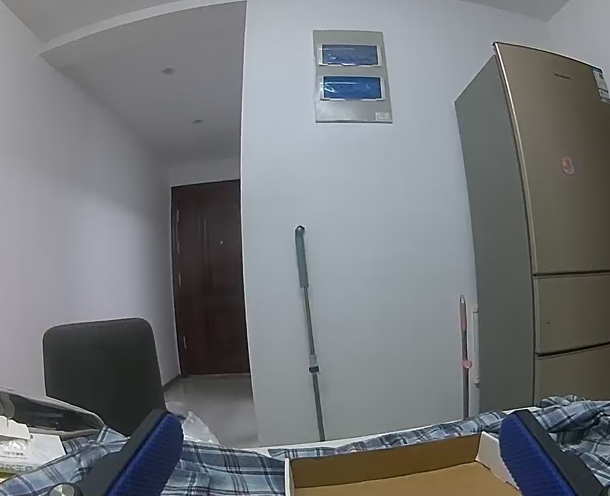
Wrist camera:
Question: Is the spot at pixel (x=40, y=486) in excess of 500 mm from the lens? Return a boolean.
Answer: false

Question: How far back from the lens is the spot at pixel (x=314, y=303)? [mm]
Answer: approx. 1480 mm

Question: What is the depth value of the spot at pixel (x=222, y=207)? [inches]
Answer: approx. 167 in

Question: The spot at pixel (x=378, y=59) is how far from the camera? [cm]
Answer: approx. 160 cm

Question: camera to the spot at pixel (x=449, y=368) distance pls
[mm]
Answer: approx. 1439 mm

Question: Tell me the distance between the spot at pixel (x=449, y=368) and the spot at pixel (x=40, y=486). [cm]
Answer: approx. 150 cm

